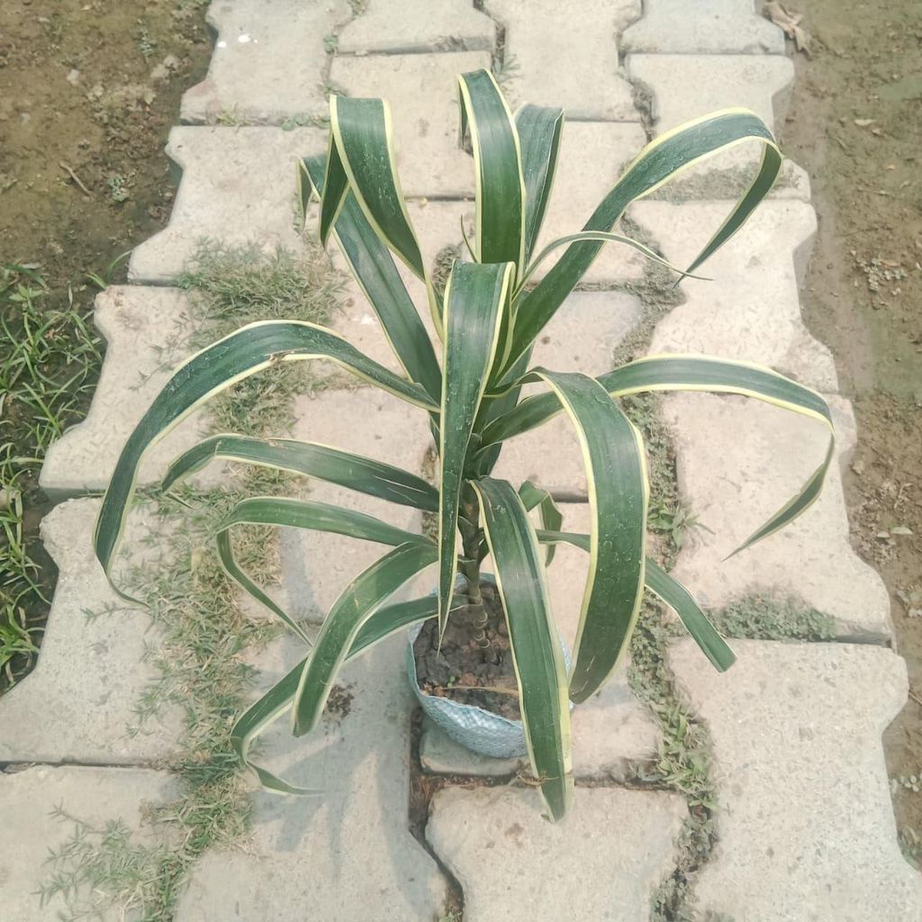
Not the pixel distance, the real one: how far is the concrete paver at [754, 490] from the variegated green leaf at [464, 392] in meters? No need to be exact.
0.6 m

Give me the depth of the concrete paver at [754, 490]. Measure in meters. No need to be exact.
1.3 m

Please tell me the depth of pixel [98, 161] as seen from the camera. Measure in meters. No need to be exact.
1.6 m

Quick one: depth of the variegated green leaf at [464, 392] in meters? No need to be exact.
0.8 m

